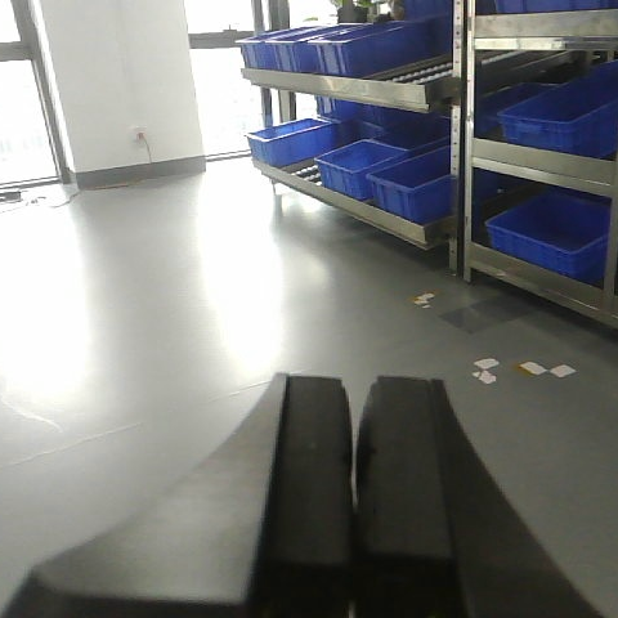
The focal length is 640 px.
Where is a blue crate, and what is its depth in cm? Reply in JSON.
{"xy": [334, 166], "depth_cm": 288.4}
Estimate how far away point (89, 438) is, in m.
1.646
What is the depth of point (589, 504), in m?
1.337
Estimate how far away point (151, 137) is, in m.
4.233
